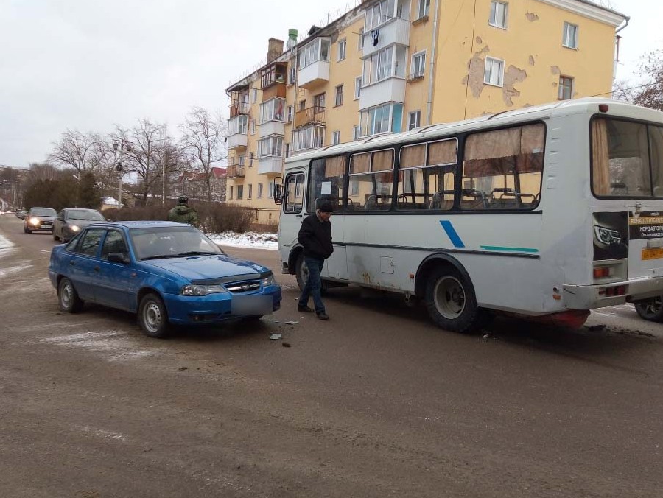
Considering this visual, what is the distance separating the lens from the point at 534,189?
6062 mm

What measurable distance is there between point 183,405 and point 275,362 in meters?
1.45

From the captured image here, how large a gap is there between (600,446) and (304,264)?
275 inches

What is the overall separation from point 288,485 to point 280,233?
8213 millimetres

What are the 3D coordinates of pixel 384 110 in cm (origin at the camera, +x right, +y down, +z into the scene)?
(280, -733, 2818)

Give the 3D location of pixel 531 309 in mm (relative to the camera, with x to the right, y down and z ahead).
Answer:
(2307, 692, 6088)

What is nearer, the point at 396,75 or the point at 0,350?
the point at 0,350

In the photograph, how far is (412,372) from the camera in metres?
5.51

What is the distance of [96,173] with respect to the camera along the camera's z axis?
77381mm

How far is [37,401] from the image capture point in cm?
459

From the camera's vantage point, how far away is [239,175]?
49.9m

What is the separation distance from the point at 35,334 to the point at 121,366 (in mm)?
2167

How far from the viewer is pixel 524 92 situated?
27.8 m

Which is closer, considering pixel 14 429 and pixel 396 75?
pixel 14 429

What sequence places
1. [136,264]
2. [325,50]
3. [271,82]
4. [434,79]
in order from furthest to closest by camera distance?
[271,82], [325,50], [434,79], [136,264]

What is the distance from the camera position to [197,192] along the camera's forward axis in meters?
68.4

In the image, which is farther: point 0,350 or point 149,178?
point 149,178

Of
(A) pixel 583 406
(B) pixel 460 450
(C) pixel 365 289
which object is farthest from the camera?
(C) pixel 365 289

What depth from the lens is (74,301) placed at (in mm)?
8279

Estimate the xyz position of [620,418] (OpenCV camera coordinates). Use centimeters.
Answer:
(238, 140, 433)

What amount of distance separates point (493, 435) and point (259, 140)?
4277 centimetres

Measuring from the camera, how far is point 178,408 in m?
4.46

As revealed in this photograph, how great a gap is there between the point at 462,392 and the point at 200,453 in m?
2.46
